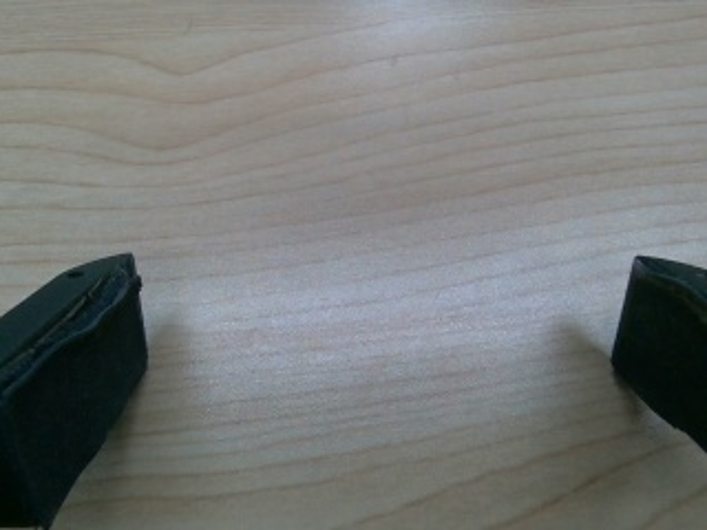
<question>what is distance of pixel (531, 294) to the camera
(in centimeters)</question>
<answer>Approximately 13.5 cm.</answer>
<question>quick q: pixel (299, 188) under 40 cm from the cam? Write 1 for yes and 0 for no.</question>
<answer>1</answer>
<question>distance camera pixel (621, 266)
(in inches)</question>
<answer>I'd say 5.5 in.</answer>
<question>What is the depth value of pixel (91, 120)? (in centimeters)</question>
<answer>Roughly 15.4 cm.</answer>
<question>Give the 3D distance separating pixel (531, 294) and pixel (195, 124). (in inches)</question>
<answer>Close to 4.6 in.</answer>
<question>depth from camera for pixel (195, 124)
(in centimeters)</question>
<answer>15.5 cm or so.</answer>
